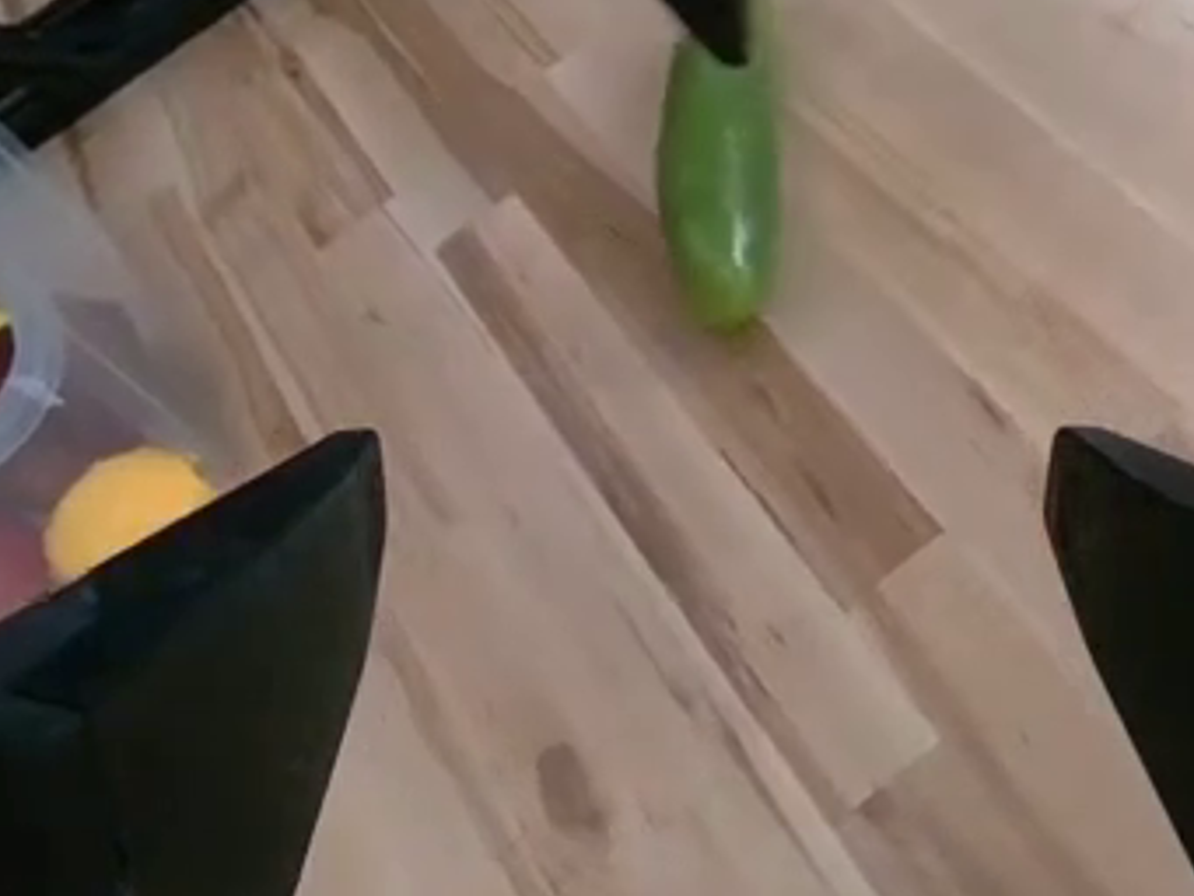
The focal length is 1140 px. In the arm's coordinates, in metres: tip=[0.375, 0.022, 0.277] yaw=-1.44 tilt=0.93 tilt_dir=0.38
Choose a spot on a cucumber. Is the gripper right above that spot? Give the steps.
Cucumber: pixel (712, 194)
Spot straight below the gripper: (959, 796)
Error right in the picture ~ -0.059 m
Error up in the picture ~ 0.199 m
Picture right, in the arm's axes = (cos(yaw), sin(yaw)) = (cos(-1.44), sin(-1.44)) = (0.130, -0.991)
Picture up, in the arm's axes = (-sin(yaw), cos(yaw)) = (0.991, 0.130)
Move = error right * picture right + error up * picture up = -0.059 * (0.130, -0.991) + 0.199 * (0.991, 0.130) = (0.190, 0.084) m
Goal = tip + move = (0.375, 0.022) + (0.190, 0.084) = (0.565, 0.106) m
Length of the move = sqrt(0.190**2 + 0.084**2) = 0.208 m
Lined up (within 0.02 m)? 0.208 >= 0.02, so no
